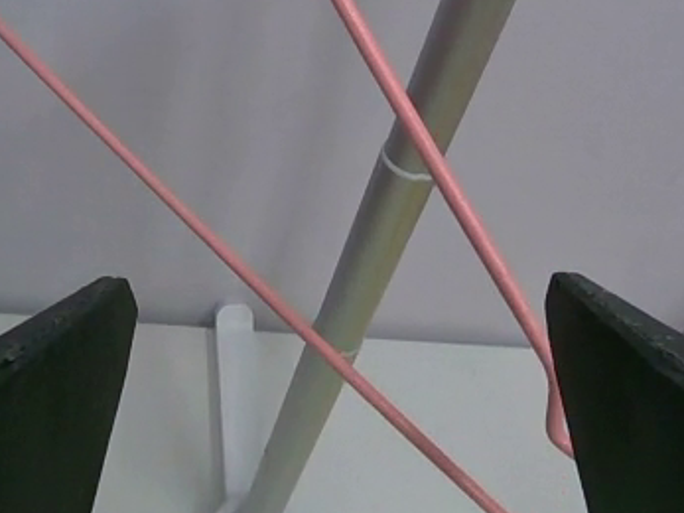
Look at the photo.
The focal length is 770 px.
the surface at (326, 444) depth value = 583 mm
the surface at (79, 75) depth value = 433 mm
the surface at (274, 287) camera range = 604 mm
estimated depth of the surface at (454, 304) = 655 mm
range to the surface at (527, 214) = 576 mm
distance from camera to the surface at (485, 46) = 209 mm
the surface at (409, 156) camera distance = 241 mm
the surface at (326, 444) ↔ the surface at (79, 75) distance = 317 mm
